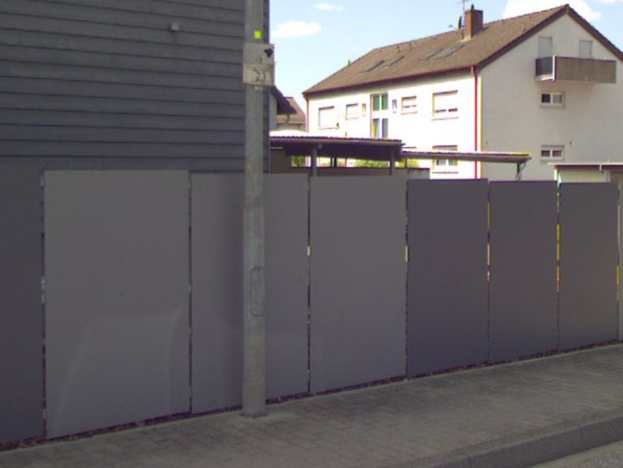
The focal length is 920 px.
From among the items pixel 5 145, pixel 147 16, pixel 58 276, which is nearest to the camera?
pixel 58 276

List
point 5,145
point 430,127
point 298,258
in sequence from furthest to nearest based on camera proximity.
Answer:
1. point 430,127
2. point 5,145
3. point 298,258

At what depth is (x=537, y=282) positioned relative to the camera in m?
7.60

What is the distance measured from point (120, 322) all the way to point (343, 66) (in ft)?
199

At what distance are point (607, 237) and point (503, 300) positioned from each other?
1.49 meters

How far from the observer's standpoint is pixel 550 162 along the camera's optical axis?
47.3 metres

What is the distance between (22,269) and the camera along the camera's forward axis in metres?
4.98

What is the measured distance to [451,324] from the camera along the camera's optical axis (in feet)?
22.9

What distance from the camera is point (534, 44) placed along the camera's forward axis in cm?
4647

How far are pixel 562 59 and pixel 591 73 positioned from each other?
205 centimetres

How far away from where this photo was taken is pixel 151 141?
864 cm

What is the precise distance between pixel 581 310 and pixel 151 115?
14.0ft

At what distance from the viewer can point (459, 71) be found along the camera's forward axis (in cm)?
4692

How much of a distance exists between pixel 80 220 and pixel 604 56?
148 ft

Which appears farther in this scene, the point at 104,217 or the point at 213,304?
the point at 213,304

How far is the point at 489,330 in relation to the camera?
286 inches

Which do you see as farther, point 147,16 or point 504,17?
point 504,17

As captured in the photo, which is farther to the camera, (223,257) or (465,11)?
(465,11)

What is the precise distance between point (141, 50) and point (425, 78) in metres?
42.7

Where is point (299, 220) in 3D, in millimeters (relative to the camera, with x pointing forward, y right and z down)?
(6048, -71, -92)

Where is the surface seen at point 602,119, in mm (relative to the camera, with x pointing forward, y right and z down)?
(48686, 15765, -5966)

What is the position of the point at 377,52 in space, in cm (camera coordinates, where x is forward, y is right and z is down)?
(6325, 466, -1216)

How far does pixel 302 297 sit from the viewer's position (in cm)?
612
